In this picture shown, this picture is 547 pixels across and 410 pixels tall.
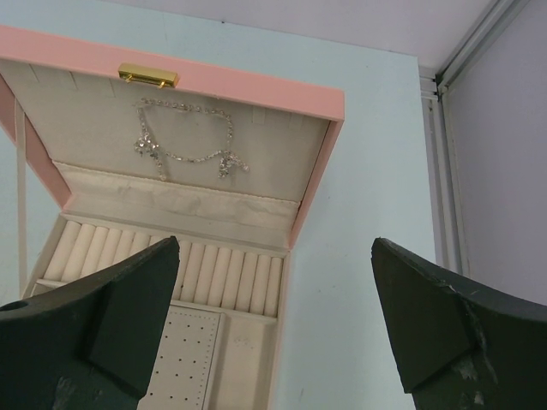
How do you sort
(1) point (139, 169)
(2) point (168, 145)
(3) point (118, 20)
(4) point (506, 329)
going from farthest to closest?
(3) point (118, 20) > (1) point (139, 169) > (2) point (168, 145) > (4) point (506, 329)

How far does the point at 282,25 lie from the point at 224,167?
384 millimetres

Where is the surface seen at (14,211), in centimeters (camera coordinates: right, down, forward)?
(-30.6, 0.8, 39.5)

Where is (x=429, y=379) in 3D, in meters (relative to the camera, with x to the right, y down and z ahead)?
(0.044, 0.049, 0.093)

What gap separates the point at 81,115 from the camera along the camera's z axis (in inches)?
9.52

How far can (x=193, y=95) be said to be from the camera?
0.696 ft

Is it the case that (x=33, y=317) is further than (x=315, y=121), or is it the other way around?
(x=315, y=121)

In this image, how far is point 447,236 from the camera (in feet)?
1.540

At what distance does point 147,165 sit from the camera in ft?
0.919

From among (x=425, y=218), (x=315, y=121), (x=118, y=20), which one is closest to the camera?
(x=315, y=121)

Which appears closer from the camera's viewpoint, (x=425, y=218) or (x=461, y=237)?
(x=425, y=218)

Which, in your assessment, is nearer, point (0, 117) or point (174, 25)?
point (0, 117)

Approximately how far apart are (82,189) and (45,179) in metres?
0.034

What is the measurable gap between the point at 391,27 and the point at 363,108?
14.4 centimetres

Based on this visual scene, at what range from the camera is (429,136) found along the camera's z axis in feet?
1.737

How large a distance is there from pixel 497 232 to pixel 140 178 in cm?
43.1

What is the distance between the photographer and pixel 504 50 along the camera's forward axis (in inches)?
18.08

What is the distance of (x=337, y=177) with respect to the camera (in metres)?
0.458

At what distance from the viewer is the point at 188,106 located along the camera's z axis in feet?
0.726

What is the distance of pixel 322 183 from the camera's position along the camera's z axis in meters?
0.453

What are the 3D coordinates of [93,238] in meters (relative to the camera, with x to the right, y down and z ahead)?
(-0.175, 0.032, 0.325)

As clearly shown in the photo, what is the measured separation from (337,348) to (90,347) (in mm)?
338

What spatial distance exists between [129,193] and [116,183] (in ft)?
0.048
